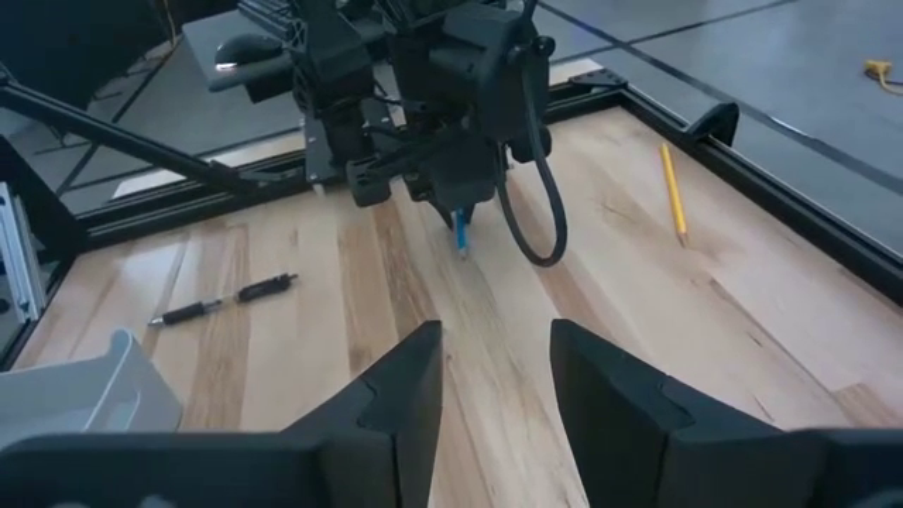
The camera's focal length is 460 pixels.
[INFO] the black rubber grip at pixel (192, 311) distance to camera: 437 millimetres
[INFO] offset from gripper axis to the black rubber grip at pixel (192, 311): 261 millimetres to the left, 147 millimetres down
